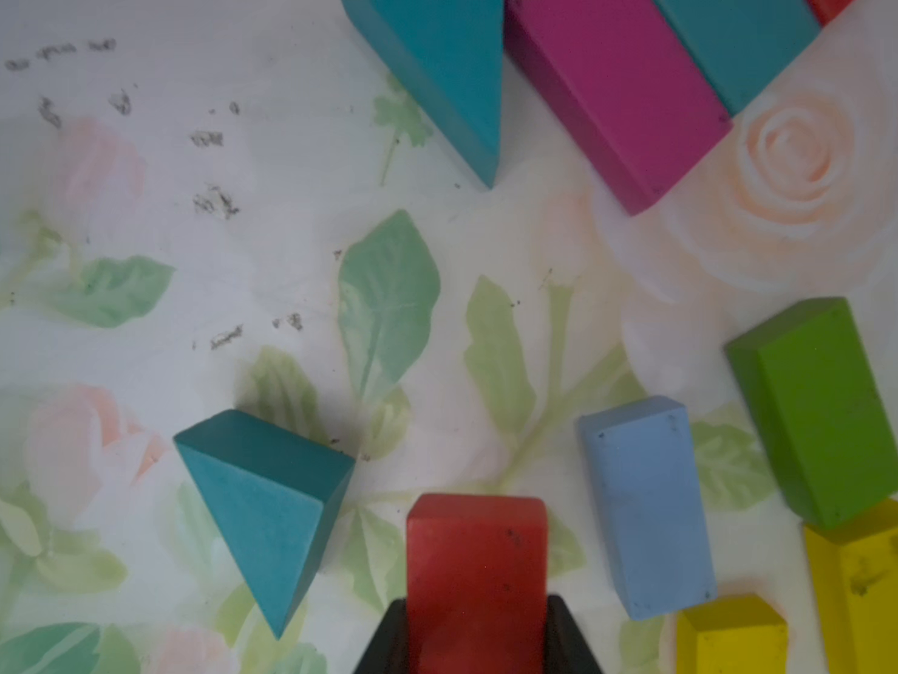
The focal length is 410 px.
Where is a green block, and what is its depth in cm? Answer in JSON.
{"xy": [798, 360], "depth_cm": 12.0}
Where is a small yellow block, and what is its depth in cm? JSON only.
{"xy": [871, 560], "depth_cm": 13.1}
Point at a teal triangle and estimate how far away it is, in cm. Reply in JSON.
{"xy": [272, 479], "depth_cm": 10.5}
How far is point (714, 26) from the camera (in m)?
0.106
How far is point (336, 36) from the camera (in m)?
0.114
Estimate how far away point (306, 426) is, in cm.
13.2
